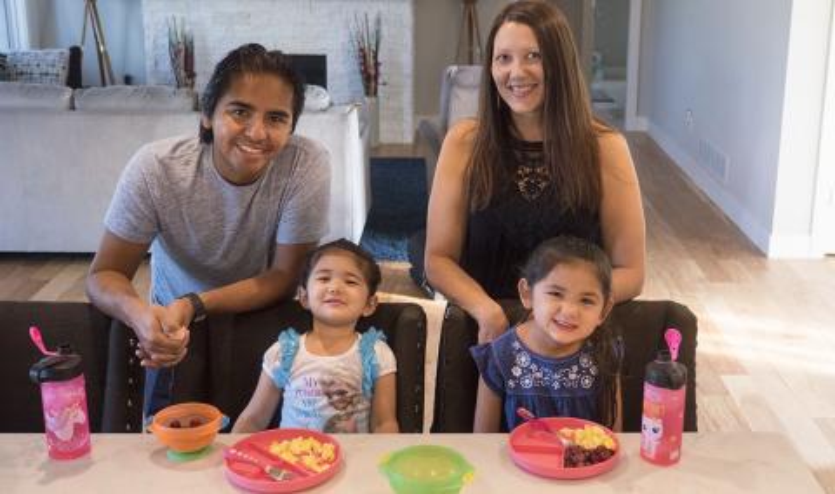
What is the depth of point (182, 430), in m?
1.378
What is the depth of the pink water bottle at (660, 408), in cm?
132.2
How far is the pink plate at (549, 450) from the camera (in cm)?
134.8
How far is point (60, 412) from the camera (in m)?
1.338
